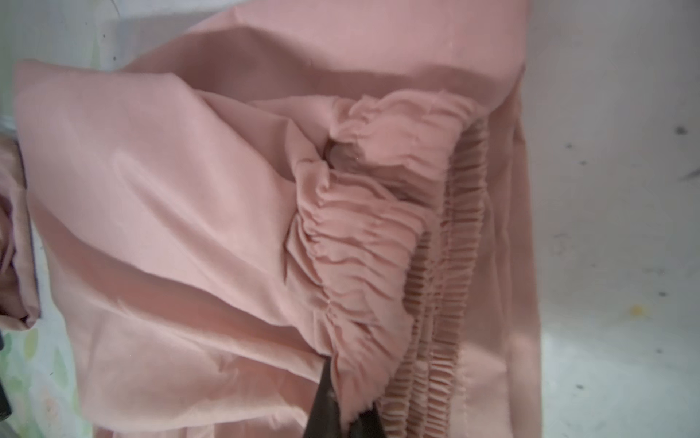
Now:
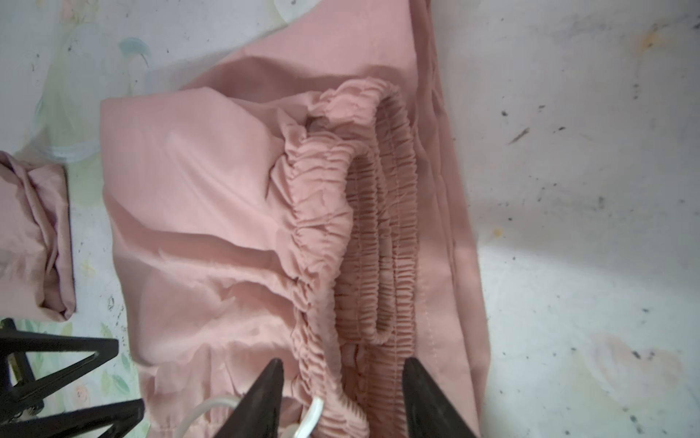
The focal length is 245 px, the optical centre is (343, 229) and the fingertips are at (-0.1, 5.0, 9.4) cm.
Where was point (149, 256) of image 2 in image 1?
[101, 300]
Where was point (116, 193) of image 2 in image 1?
[47, 201]
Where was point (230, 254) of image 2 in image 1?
[229, 320]
